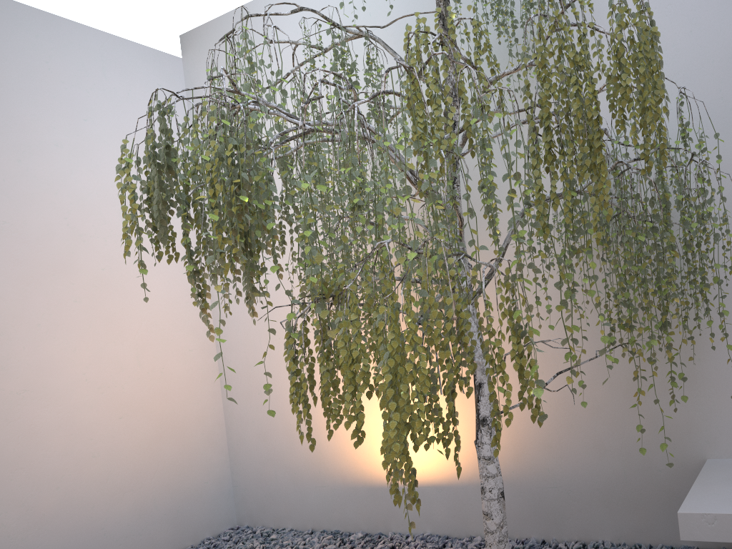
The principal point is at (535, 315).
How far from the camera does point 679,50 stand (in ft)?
8.95

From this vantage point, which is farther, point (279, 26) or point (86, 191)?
point (279, 26)

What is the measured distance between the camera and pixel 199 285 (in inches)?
79.6

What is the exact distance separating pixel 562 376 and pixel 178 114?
3214mm

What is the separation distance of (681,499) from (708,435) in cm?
34

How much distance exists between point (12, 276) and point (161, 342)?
85 cm

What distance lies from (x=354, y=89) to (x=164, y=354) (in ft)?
8.48

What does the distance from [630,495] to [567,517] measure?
1.22 ft

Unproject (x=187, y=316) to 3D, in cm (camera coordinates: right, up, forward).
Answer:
(-229, -1, 395)

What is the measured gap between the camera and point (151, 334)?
3726mm

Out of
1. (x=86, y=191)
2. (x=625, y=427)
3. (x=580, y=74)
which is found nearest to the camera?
(x=580, y=74)

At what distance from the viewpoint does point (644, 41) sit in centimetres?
178

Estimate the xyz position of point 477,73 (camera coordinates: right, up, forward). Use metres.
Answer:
(-0.20, 0.76, 1.89)

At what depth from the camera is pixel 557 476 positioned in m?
3.10

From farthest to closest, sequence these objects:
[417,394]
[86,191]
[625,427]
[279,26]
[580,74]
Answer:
[279,26] > [86,191] > [625,427] > [580,74] > [417,394]

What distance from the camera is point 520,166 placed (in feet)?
10.1

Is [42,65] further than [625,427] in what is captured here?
Yes

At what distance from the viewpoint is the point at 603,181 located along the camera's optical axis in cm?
177

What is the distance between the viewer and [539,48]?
1.73 meters

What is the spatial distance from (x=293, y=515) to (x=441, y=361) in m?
2.97

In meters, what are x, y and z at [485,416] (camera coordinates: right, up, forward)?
(-0.21, -0.44, 2.62)

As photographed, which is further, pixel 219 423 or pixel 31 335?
pixel 219 423

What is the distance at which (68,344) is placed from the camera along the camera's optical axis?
130 inches
